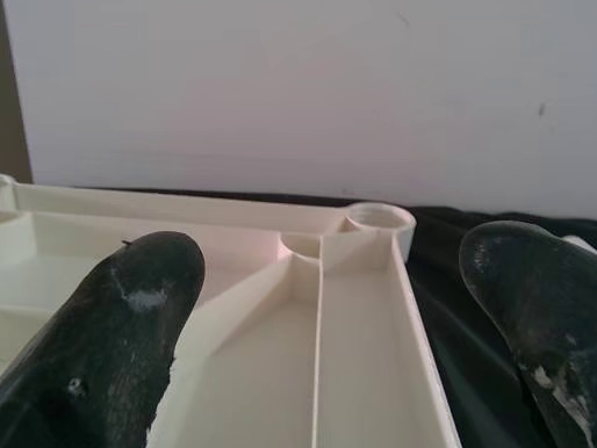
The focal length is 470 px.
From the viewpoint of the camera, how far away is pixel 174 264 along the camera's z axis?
0.09 metres

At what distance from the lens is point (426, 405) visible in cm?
22.4

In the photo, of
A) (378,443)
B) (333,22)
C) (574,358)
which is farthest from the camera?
(333,22)

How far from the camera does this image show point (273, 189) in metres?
0.47

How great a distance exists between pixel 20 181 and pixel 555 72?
0.55 metres

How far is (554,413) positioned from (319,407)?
0.525ft

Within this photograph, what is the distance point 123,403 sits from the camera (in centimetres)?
6.7

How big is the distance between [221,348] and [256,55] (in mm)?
284

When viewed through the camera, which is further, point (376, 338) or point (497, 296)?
point (376, 338)

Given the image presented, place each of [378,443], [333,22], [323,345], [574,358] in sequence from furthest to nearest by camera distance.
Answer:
1. [333,22]
2. [323,345]
3. [378,443]
4. [574,358]

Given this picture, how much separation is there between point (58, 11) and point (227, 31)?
15.5 cm

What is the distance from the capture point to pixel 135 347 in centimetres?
7.0

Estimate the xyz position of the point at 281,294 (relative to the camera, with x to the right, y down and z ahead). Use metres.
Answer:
(-0.011, 0.045, 0.310)

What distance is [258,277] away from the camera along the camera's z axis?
0.30 m

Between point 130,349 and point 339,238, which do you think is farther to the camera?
point 339,238

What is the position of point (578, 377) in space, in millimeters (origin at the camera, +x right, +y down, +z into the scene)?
(39, 21, 67)

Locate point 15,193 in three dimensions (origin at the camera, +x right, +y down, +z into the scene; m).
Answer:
(-0.253, -0.028, 0.423)

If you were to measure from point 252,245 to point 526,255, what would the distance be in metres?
0.27

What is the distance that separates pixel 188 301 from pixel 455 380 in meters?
0.22

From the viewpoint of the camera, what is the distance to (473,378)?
27.6 cm

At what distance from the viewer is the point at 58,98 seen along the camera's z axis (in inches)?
17.74

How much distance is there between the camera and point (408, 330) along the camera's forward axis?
27.7cm

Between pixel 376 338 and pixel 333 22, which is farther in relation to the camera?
pixel 333 22
